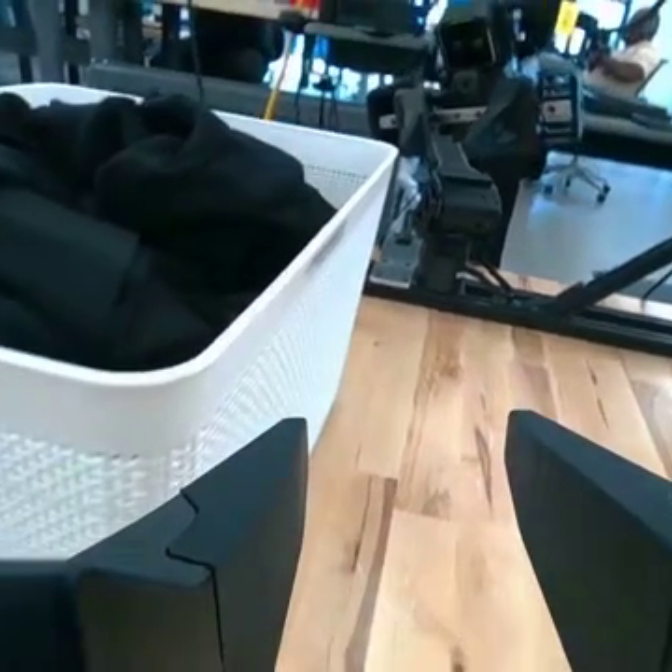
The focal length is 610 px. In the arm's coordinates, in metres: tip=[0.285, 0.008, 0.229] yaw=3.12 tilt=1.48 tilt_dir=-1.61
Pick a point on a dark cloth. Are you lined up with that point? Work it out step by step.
Dark cloth: pixel (73, 232)
Where the gripper would land if lowered vertically: below the picture
Offset right in the picture ≈ -0.125 m
Offset up in the picture ≈ 0.157 m
Picture right, in the arm's axes = (cos(yaw), sin(yaw)) = (cos(3.12), sin(3.12)) = (-1.000, 0.022)
Picture up, in the arm's axes = (-sin(yaw), cos(yaw)) = (-0.022, -1.000)
Move = offset right × picture right + offset up × picture up = -0.125 × (-1.000, 0.022) + 0.157 × (-0.022, -1.000) = (0.122, -0.160) m
Target = tip + move = (0.285, 0.008) + (0.122, -0.160) = (0.407, -0.152) m
Distance to move = √(0.122² + (-0.160)²) = 0.201 m
Lined up (within 0.02 m)? 0.201 ≥ 0.02, so no
